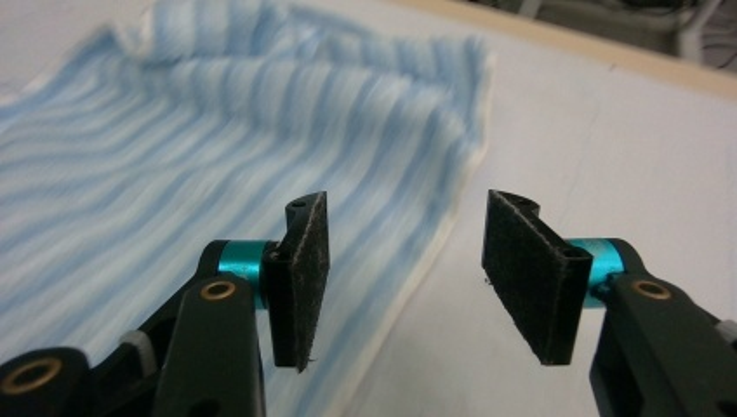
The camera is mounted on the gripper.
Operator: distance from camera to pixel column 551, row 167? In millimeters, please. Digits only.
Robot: 201
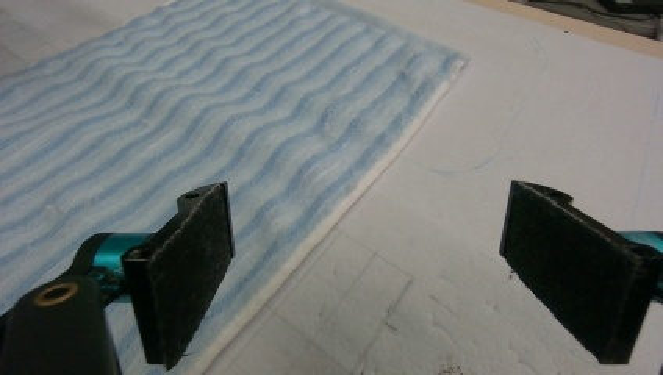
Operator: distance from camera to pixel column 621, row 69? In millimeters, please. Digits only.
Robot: 243
